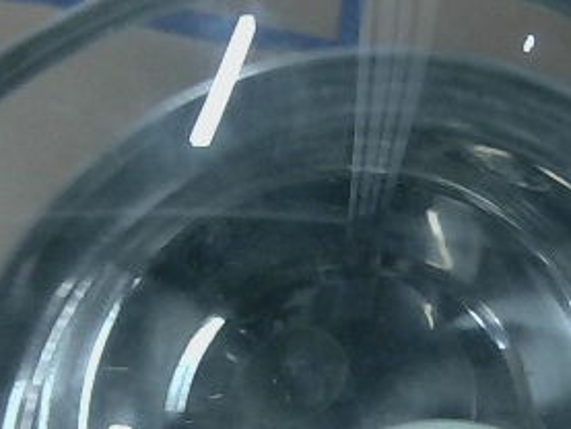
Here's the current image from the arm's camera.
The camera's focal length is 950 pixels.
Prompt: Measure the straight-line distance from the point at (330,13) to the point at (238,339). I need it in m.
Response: 0.150 meters

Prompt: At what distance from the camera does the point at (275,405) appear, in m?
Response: 0.299 meters

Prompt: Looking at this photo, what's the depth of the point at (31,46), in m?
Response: 0.199 meters

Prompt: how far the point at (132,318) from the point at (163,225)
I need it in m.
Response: 0.032 meters

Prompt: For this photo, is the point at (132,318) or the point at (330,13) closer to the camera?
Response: the point at (132,318)

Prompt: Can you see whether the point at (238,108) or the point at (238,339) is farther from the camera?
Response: the point at (238,339)

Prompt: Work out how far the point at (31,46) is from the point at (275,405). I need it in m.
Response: 0.145 meters

